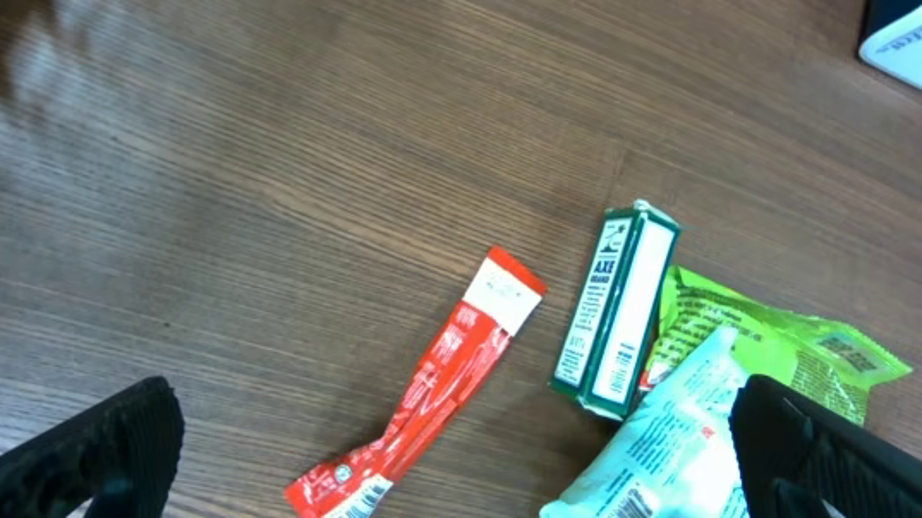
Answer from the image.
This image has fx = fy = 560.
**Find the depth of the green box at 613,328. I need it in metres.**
Approximately 0.251 metres.

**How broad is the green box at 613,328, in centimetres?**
The green box at 613,328: about 3.7 centimetres.

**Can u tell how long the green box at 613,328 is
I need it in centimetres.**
My estimate is 9.7 centimetres.

